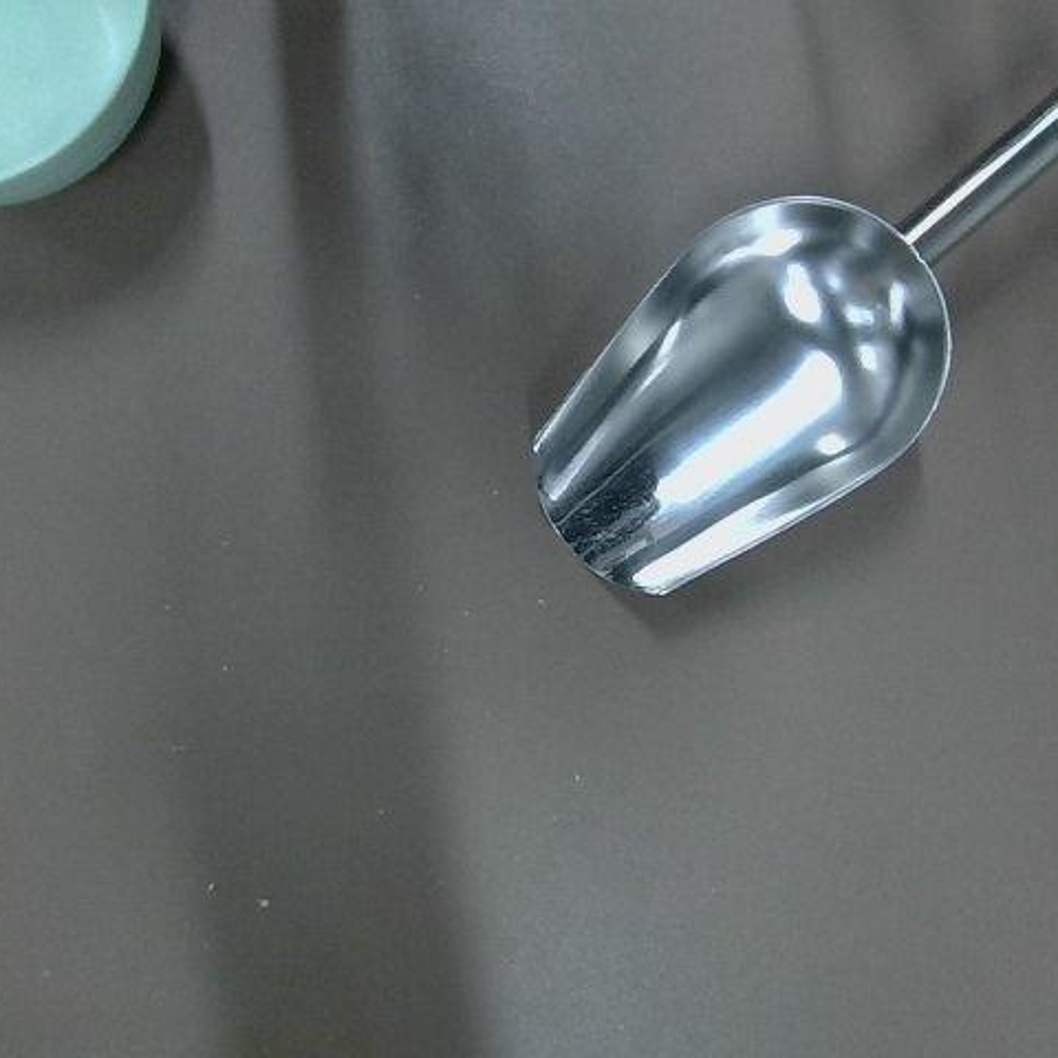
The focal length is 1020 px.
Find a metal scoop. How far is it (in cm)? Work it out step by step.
Pixel: (752, 395)
Opposite edges: (759, 205), (942, 389)
Size in the image = √((942 - 759)² + (389 - 205)²) = 260 px
Physical size ≈ 8.4 cm
Depth = focal length × physical size / size in the image = 1020 × 8.4 / 260 = 33.0 cm
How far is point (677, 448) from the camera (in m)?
0.344
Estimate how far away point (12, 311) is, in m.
0.369
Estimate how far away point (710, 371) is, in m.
0.341
